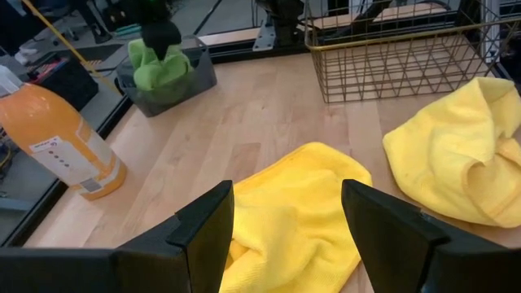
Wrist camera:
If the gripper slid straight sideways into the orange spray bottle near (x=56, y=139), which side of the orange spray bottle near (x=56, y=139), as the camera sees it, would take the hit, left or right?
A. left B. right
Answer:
B
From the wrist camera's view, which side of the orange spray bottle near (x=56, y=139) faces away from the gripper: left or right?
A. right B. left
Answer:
B
